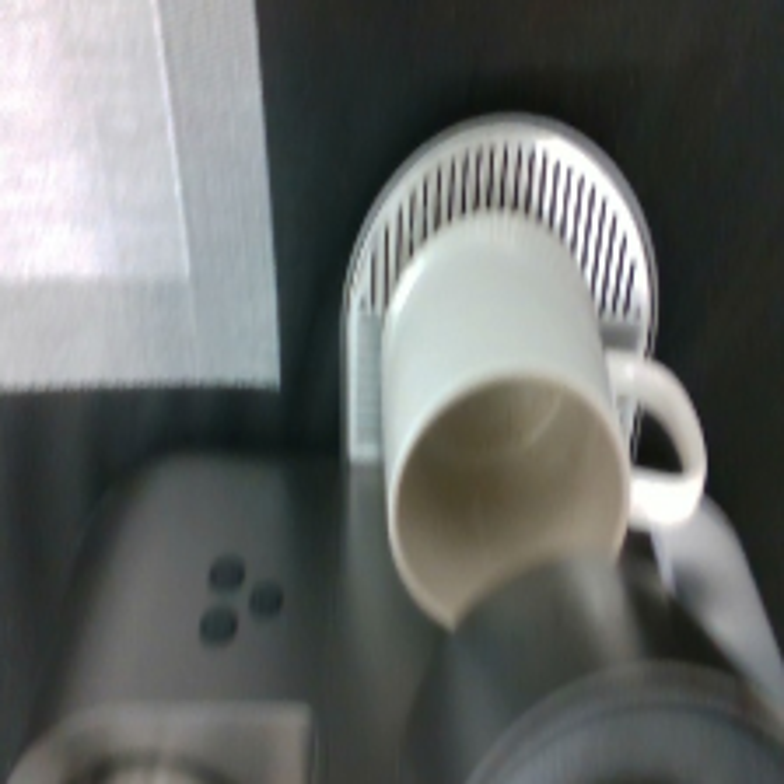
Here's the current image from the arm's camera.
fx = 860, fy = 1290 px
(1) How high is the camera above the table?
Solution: 37.1cm.
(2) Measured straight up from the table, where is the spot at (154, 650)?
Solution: 11.0cm.
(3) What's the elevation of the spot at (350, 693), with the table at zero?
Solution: 12.4cm.
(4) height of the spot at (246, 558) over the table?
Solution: 6.9cm.
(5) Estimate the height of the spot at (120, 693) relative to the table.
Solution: 12.5cm.
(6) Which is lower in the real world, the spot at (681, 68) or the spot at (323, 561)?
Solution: The spot at (681, 68).
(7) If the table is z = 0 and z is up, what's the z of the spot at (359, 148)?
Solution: 0.0cm.
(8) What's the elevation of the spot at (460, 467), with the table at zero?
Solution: 3.8cm.
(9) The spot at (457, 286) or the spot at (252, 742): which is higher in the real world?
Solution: The spot at (252, 742).
